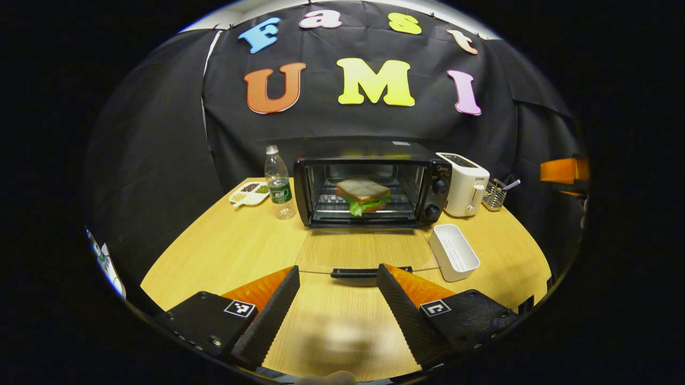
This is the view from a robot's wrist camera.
point x=448, y=104 further than 100 centimetres from cam
(Y/N) N
From this vantage point, how far off is the table @ x=236, y=246? Measure in centimeters. 33.6 centimetres
How far off is point x=476, y=168 from whoever took this picture? Measure in centimeters. 36.0 centimetres
Would you say point x=372, y=291 is behind point x=392, y=95, depth-wise, from the camera's view? (Y/N) N
Camera-to-point x=272, y=181 range? Measure in centimeters. 38.5 centimetres
